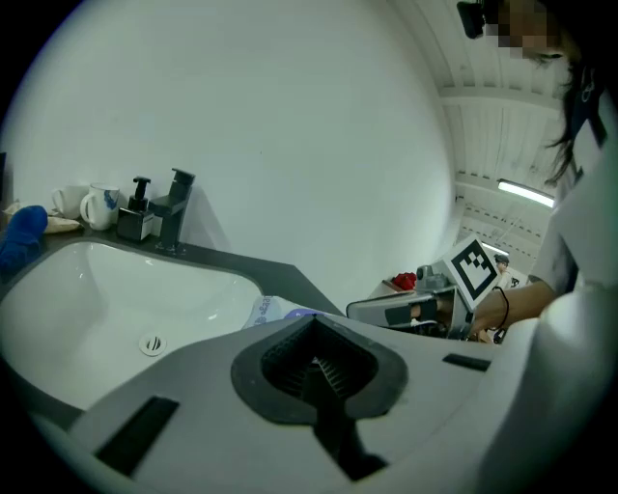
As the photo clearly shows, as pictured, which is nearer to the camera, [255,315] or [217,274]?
[255,315]

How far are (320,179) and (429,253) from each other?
244.3 centimetres

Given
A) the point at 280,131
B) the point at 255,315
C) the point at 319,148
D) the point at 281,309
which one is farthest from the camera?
the point at 319,148

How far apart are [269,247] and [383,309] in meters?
0.397

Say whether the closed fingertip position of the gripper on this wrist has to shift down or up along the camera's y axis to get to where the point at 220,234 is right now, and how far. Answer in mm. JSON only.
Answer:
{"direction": "up", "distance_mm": 85}

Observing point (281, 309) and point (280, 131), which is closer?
point (281, 309)

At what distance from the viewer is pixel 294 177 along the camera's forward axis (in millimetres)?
431

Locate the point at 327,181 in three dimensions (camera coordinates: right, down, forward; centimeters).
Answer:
(6.3, -23.6, 50.6)

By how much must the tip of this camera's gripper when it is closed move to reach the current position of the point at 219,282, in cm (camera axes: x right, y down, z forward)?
(-22.1, 3.2, 19.4)

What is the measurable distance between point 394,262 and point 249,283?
122.8 centimetres

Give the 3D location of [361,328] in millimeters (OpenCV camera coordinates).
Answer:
(32, 53, 82)

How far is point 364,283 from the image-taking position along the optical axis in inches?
38.18

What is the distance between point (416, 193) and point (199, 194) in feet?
4.472

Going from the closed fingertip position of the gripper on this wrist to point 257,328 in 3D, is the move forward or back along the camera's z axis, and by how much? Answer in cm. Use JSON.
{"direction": "back", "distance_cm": 3.0}

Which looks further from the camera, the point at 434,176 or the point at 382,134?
the point at 434,176

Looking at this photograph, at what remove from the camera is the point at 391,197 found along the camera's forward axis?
30.97 inches

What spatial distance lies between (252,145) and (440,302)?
0.501 m

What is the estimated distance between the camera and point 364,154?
553 millimetres

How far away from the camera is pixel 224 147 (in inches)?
11.62

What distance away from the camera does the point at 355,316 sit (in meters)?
0.171

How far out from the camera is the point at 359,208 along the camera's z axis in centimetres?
65.7

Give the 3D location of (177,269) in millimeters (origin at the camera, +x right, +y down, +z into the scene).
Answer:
(-290, 52, 249)

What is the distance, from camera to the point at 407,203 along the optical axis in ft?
3.107

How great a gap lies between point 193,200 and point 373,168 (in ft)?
2.348

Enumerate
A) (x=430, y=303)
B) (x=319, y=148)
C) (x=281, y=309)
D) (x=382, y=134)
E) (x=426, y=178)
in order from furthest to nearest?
(x=426, y=178)
(x=382, y=134)
(x=319, y=148)
(x=281, y=309)
(x=430, y=303)

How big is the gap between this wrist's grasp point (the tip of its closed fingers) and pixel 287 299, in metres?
0.242

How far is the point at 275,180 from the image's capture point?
1.328 feet
